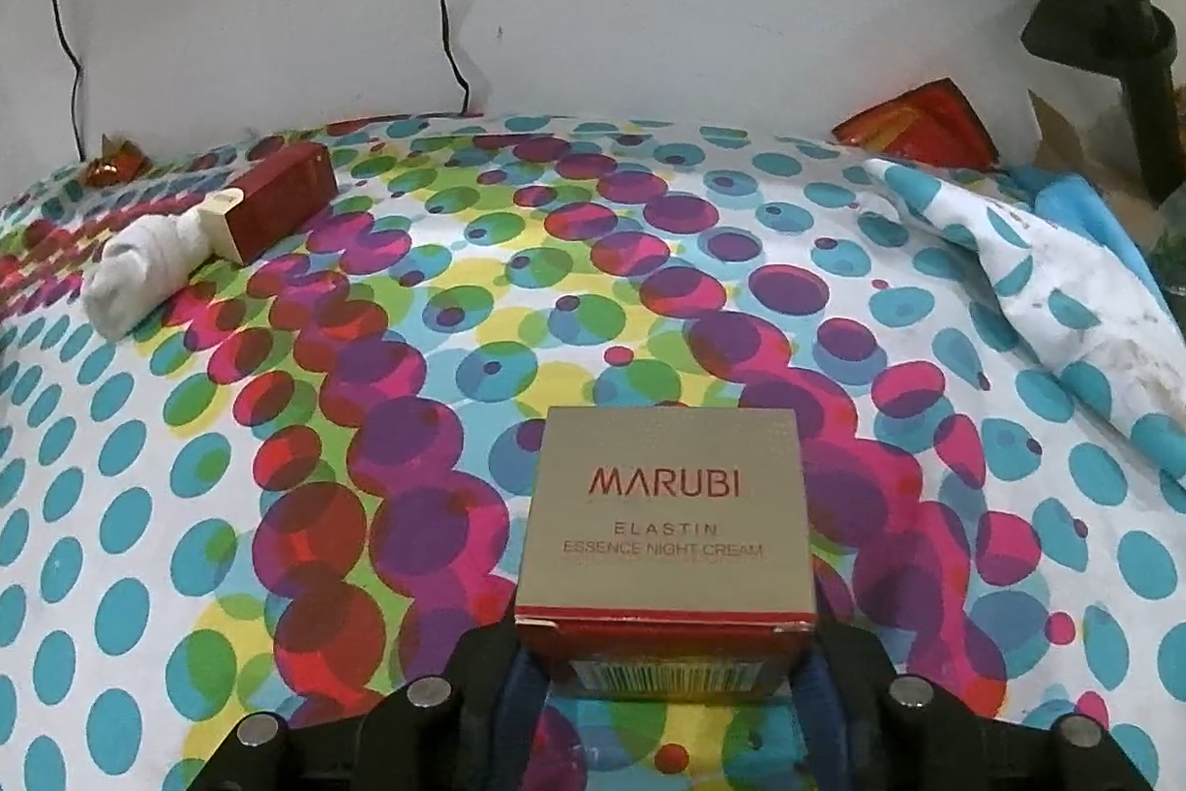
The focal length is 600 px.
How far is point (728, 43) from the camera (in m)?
0.25
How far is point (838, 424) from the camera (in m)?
0.16
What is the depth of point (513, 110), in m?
0.28
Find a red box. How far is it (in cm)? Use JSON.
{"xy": [279, 200], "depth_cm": 19.7}
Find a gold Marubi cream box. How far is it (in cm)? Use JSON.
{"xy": [666, 515], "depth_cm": 9.5}
